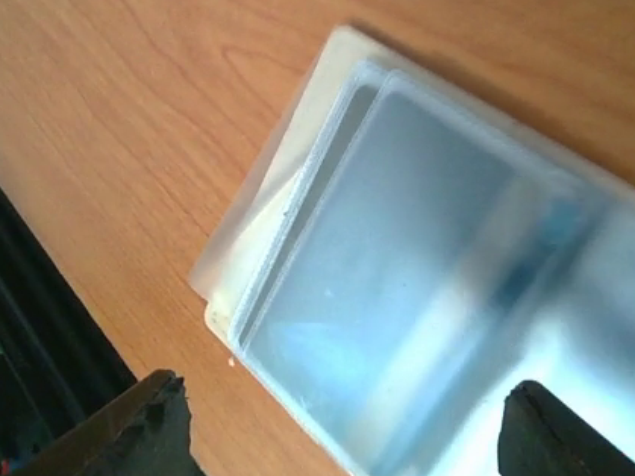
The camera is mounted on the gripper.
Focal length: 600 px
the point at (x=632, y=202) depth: 12.4 cm.
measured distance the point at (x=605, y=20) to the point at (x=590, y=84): 1.4 cm.
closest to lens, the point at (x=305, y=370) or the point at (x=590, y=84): The point at (x=590, y=84).
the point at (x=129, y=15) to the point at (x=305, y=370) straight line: 14.7 cm.
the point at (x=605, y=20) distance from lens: 12.4 cm.
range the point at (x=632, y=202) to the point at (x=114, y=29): 19.2 cm.
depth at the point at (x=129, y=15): 21.9 cm.
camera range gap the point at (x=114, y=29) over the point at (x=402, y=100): 8.1 cm.
